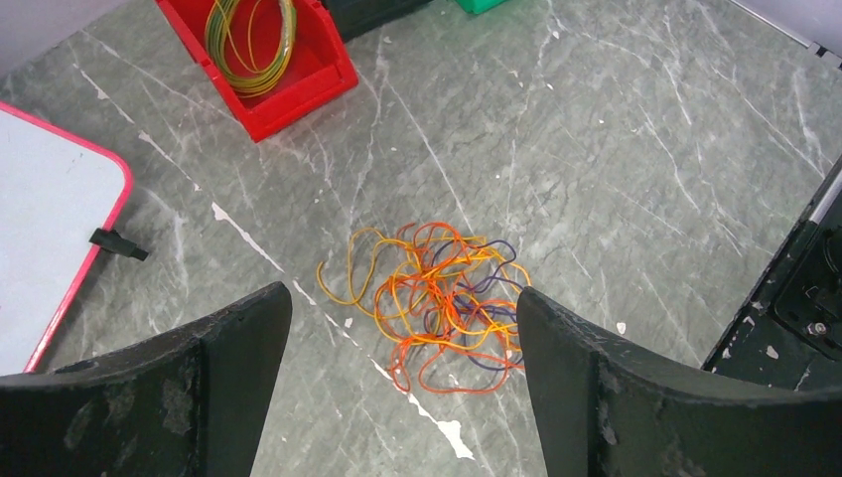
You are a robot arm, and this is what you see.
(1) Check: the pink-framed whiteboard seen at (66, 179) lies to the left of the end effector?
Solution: Yes.
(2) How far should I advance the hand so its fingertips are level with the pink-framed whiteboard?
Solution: About 16.7 centimetres.
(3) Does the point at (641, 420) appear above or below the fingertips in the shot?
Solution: Below.
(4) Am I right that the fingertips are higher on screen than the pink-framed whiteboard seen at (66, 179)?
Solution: No.
